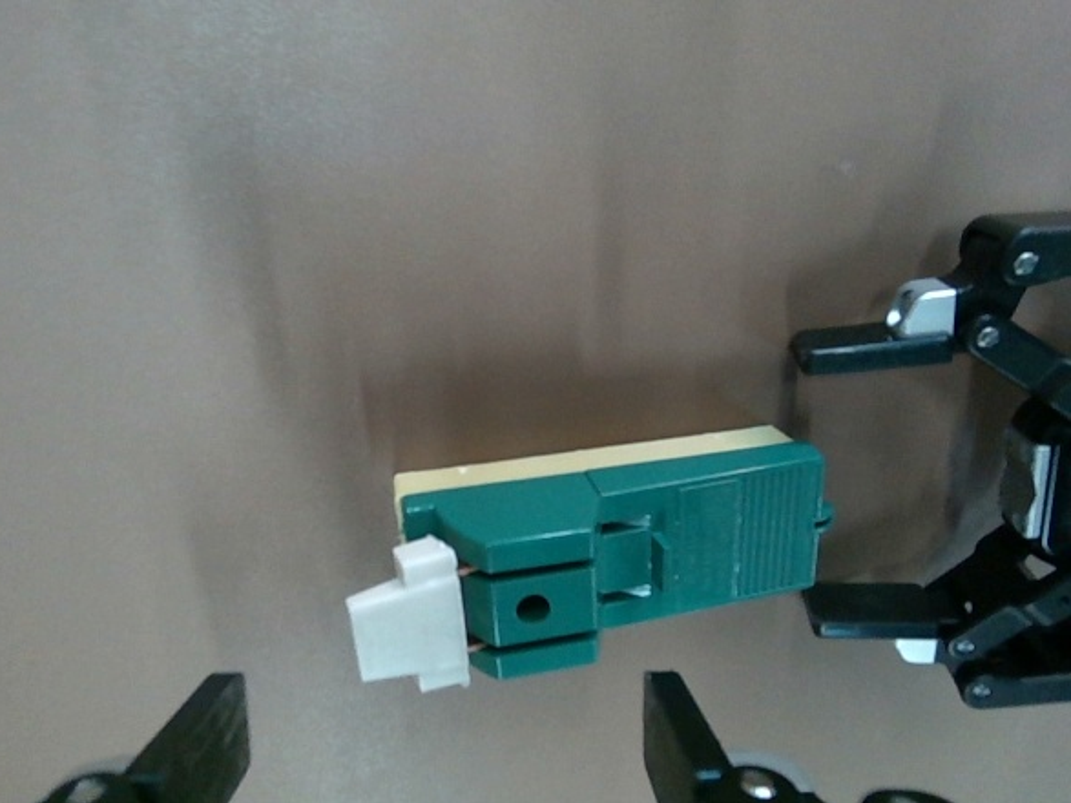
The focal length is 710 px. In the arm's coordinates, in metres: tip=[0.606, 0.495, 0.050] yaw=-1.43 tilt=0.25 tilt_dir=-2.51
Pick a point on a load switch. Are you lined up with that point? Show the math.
Load switch: at (615, 557)
Spot straight below the gripper: (442, 671)
Gap right in the image ≈ 0.049 m
Gap up in the image ≈ 0.017 m
Image right, in the arm's axes = (cos(yaw), sin(yaw)) = (cos(-1.43), sin(-1.43)) = (0.140, -0.990)
Image up, in the arm's axes = (-sin(yaw), cos(yaw)) = (0.990, 0.140)
Move = gap right × image right + gap up × image up = 0.049 × (0.140, -0.990) + 0.017 × (0.990, 0.140) = (0.024, -0.046) m
New position = tip + move = (0.606, 0.495) + (0.024, -0.046) = (0.630, 0.449) m
Distance to move = √(0.024² + (-0.046)²) = 0.052 m
Lined up (within 0.02 m)? 0.052 ≥ 0.02, so no
